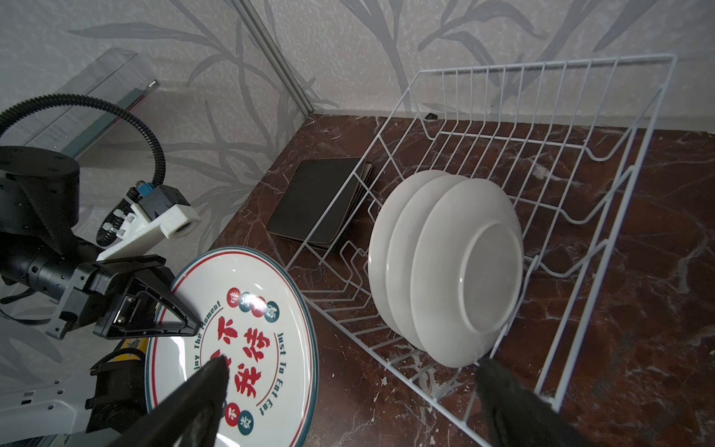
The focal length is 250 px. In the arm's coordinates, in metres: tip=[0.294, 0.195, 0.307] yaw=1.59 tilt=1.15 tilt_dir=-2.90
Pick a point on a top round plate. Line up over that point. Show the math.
Top round plate: pixel (242, 294)
Where the gripper would land: (450, 404)
Error right in the picture ≈ -0.152 m
Error up in the picture ≈ 0.084 m
Picture right, in the arm's axes = (cos(yaw), sin(yaw)) = (cos(1.59), sin(1.59)) = (-0.019, 1.000)
Picture up, in the arm's axes = (-sin(yaw), cos(yaw)) = (-1.000, -0.019)
Move = error right * picture right + error up * picture up = -0.152 * (-0.019, 1.000) + 0.084 * (-1.000, -0.019) = (-0.081, -0.154) m
Goal = tip + move = (0.294, 0.195) + (-0.081, -0.154) = (0.213, 0.041) m
Distance to move = sqrt((-0.081)^2 + (-0.154)^2) = 0.174 m
Lined up already (within 0.02 m)? 0.174 >= 0.02, so no
